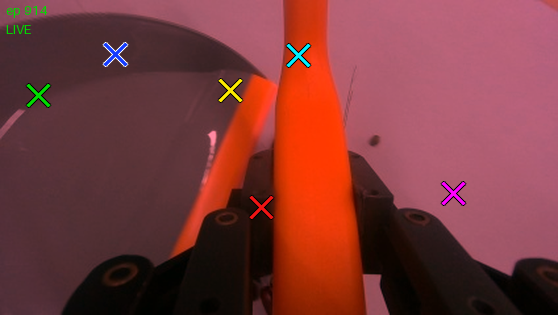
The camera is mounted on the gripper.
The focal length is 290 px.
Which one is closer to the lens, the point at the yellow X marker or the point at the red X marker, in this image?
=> The point at the red X marker.
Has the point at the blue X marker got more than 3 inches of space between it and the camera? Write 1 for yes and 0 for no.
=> 1
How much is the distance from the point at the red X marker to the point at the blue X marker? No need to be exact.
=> Around 6 inches.
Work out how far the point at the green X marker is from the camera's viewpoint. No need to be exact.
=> Around 7 inches.
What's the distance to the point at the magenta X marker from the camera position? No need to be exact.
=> Around 6 inches.
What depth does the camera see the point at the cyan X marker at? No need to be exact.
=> Around 4 inches.
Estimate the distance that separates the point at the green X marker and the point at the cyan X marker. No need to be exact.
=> Around 6 inches.
